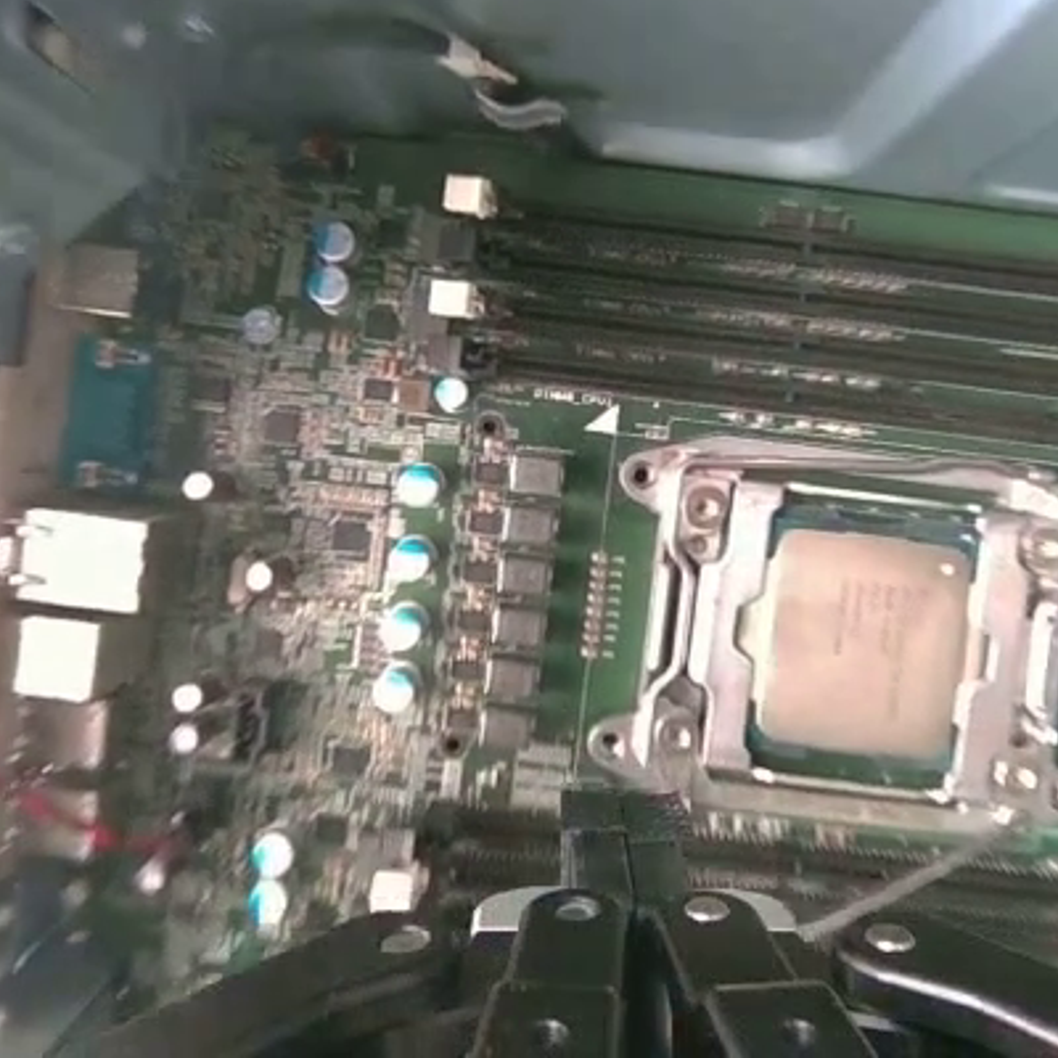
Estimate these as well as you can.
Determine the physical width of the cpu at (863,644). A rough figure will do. 5 cm
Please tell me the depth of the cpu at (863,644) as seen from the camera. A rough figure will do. 21 cm
